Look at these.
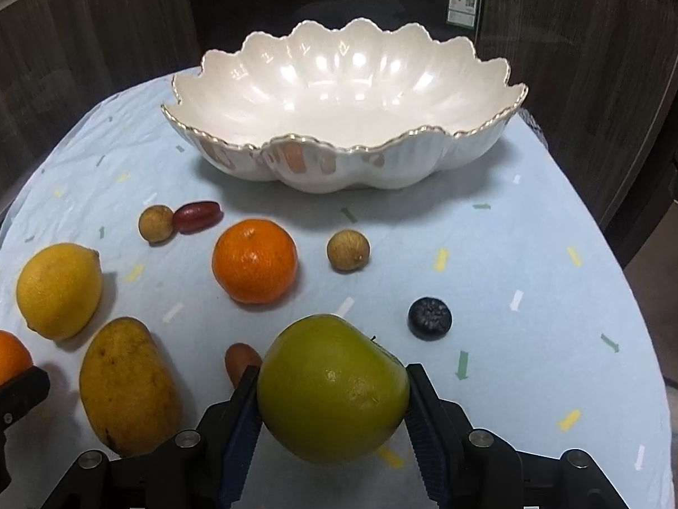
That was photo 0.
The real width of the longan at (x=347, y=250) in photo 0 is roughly 0.9 inches.
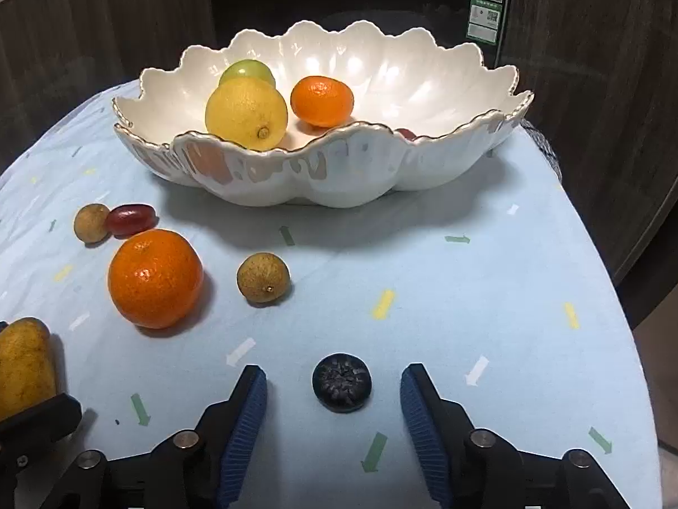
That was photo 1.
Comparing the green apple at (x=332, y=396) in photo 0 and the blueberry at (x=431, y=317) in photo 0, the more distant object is the blueberry.
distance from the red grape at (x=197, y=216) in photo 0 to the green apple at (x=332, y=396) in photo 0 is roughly 6.7 inches
